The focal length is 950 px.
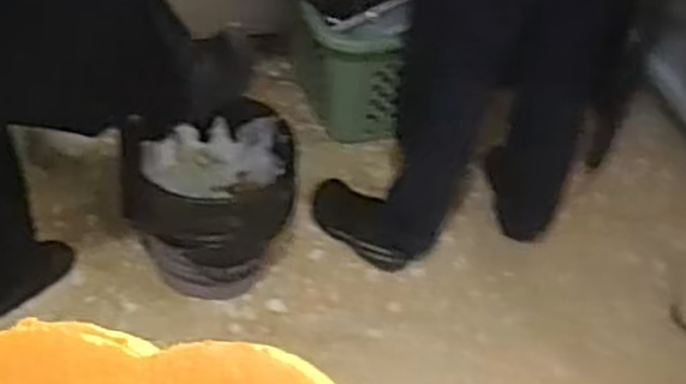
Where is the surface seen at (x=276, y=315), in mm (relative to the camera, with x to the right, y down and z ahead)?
(-134, 247, 1886)

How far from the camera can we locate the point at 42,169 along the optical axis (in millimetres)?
2053

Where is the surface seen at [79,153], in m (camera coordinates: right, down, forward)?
(-0.578, -0.086, 2.035)

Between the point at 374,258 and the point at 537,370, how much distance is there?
1.269 ft

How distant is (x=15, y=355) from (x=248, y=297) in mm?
1577

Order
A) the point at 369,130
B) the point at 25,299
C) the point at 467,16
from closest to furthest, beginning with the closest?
1. the point at 467,16
2. the point at 25,299
3. the point at 369,130

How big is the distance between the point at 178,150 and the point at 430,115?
0.477m

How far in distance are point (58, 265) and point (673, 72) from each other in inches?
54.74

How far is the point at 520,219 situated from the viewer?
2058 millimetres

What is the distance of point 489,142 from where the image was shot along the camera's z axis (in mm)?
2179

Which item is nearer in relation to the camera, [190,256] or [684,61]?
[190,256]

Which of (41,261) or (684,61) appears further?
(684,61)

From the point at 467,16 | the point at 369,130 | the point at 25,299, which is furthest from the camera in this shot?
the point at 369,130

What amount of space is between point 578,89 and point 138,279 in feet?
3.107

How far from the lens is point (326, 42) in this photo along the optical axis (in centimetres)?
195.0

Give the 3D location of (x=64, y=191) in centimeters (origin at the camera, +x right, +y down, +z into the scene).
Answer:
(-61.6, -0.2, 204.4)

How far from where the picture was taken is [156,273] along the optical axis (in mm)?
1899

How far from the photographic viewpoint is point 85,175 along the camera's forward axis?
81.25 inches

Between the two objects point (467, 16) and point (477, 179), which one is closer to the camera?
point (467, 16)

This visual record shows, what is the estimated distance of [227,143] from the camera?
179.4 cm

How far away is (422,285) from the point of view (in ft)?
6.160

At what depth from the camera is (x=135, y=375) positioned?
0.321m

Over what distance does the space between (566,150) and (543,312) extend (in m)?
0.328
